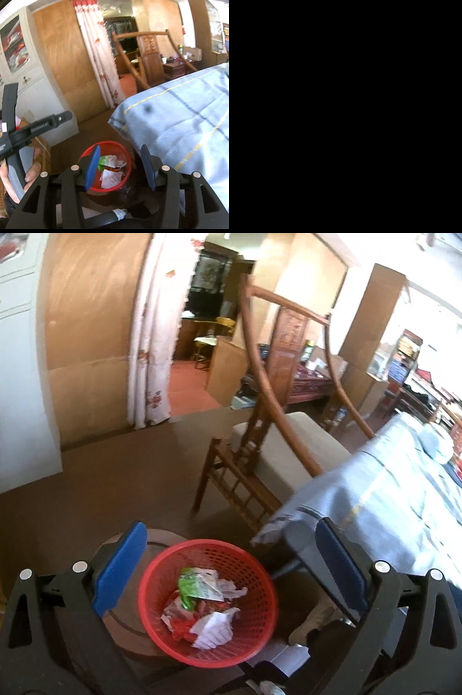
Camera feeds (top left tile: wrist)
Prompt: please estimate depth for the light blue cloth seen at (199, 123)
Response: Around 0.167 m.

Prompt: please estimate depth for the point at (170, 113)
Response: Around 0.196 m.

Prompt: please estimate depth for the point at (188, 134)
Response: Around 0.149 m.

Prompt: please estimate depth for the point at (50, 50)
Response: Around 1.076 m.

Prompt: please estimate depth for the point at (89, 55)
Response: Around 1.294 m.

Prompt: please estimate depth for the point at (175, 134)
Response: Around 0.154 m.

